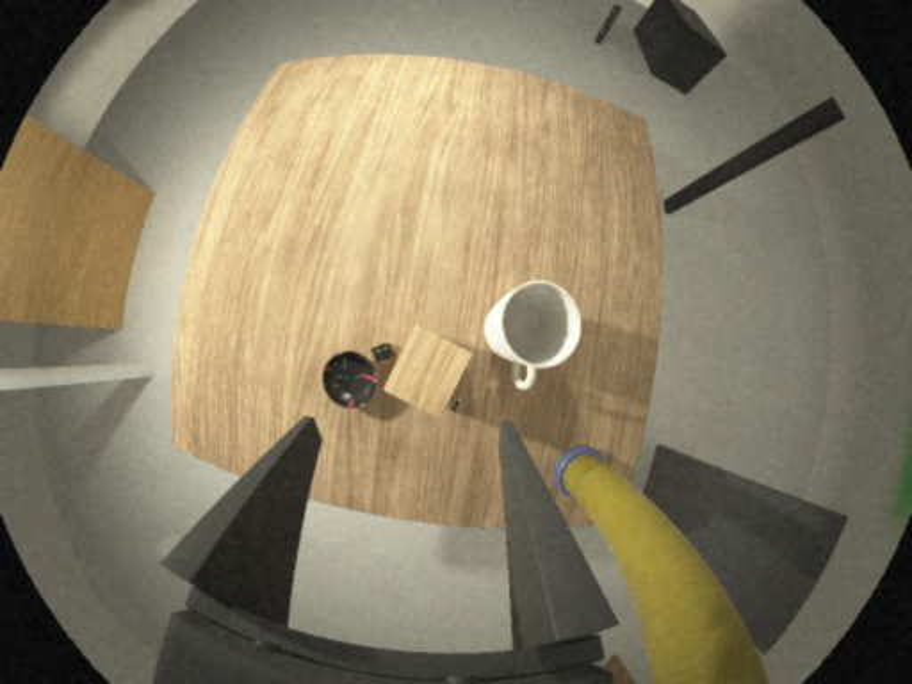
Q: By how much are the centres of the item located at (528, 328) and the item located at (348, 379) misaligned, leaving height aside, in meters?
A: 0.247 m.
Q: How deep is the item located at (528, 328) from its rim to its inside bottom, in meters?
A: 0.118 m.
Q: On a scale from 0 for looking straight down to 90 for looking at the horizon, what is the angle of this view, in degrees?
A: 5°.
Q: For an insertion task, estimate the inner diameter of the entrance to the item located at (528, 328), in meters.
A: 0.091 m.
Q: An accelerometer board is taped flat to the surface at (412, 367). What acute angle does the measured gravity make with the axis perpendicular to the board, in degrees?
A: 0°.
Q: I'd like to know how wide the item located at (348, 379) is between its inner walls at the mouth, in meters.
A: 0.077 m.
